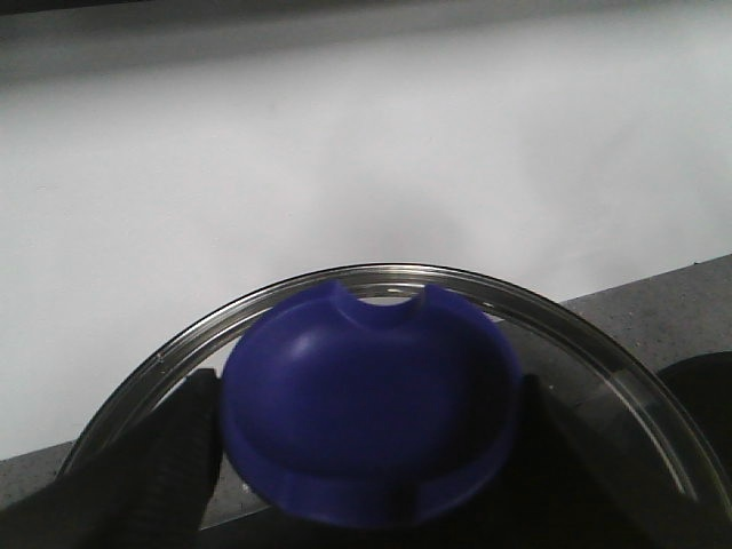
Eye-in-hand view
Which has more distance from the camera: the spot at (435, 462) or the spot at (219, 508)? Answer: The spot at (219, 508).
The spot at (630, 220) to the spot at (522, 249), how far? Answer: 4.3 inches.
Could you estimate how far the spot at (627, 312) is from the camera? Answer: 20.7 inches.
